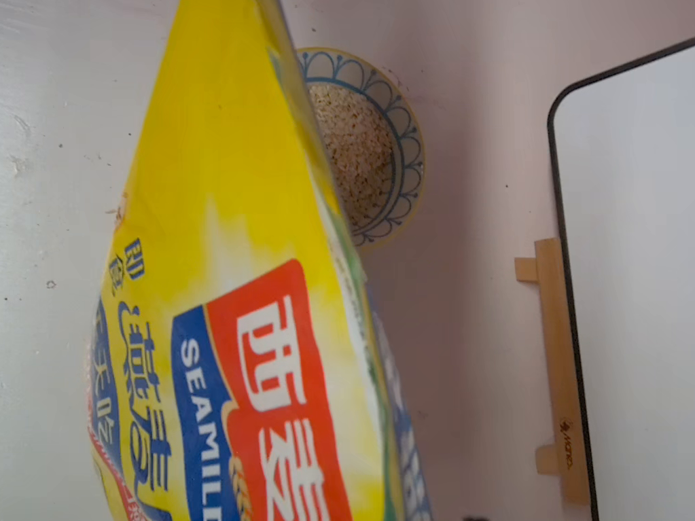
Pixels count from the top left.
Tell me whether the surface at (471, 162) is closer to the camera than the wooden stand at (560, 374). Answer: no
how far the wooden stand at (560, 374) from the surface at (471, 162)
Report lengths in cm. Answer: 18.0
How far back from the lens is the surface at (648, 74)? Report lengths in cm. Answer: 29.5
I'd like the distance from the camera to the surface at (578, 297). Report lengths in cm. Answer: 32.6
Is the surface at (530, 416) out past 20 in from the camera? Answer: no
